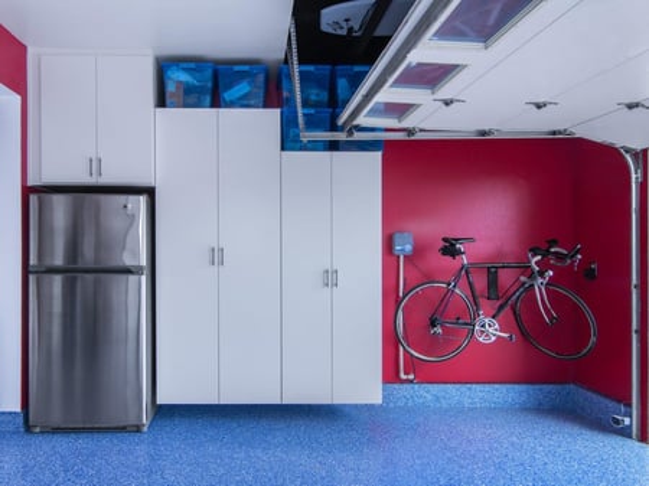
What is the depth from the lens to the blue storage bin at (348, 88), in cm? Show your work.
Edges: (341, 65), (341, 109)
Actual size across the line of sight ≈ 31.1 cm
Size in pixels = 109 - 65 = 44 px
Focal length ≈ 490 px
Depth = focal length · actual size / size in pixels = 490 · 31.1 / 44 = 346.3 cm
